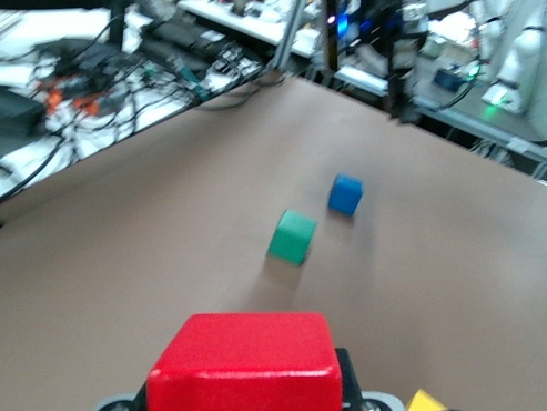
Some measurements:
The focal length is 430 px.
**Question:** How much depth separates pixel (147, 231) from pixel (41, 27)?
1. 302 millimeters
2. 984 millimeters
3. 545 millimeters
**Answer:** 3.

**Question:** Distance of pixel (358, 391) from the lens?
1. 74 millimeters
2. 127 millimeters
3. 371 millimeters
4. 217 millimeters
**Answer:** 2.

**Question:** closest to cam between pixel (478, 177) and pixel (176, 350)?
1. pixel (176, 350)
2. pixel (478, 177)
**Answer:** 1.

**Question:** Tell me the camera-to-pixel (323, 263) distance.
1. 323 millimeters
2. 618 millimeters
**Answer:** 2.

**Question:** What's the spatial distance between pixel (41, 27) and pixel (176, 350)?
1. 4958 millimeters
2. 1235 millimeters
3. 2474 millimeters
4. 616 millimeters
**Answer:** 2.

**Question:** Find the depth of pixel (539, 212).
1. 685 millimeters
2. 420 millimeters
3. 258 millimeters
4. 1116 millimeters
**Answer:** 4.

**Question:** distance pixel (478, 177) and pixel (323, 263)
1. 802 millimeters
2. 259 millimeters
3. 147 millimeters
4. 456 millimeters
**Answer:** 1.

